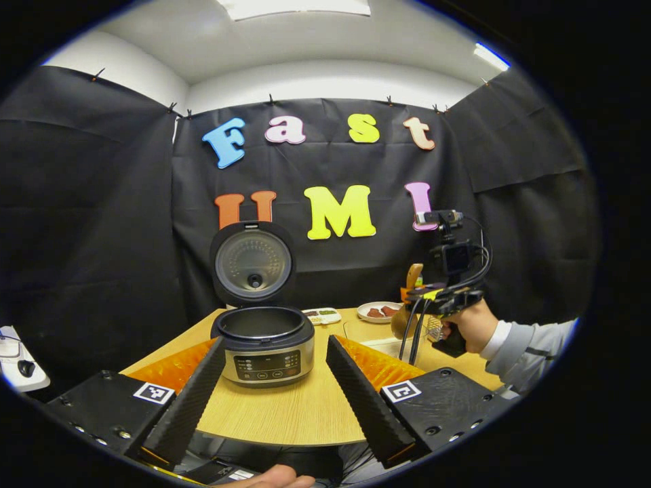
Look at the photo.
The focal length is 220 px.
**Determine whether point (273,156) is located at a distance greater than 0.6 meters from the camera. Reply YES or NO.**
YES

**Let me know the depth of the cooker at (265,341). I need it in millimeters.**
Its depth is about 346 millimeters.

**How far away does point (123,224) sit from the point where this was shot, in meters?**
It's roughly 0.626 meters from the lens.

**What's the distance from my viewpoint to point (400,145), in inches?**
42.8 inches from the camera.

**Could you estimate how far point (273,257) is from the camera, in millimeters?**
Roughly 534 millimeters.

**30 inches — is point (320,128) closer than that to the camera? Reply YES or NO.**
NO

